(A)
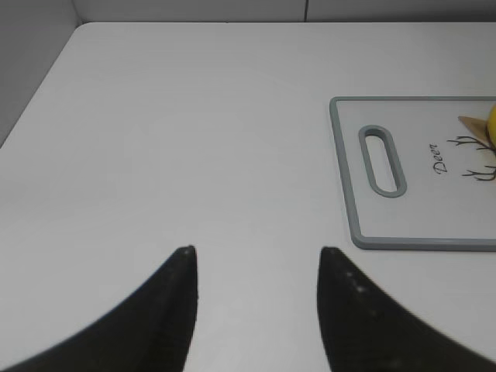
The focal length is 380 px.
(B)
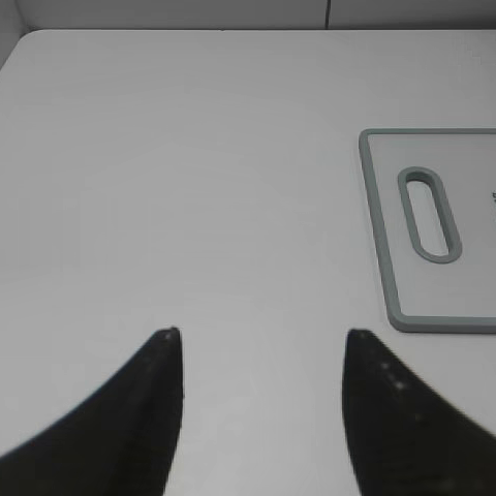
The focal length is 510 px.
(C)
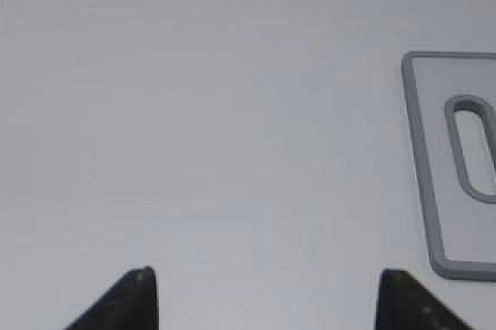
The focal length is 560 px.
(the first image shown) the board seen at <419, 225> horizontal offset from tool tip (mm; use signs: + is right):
167
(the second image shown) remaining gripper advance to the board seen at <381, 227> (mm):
308
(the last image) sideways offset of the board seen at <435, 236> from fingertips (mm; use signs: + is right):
121
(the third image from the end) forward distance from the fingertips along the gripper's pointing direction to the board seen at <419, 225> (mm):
245
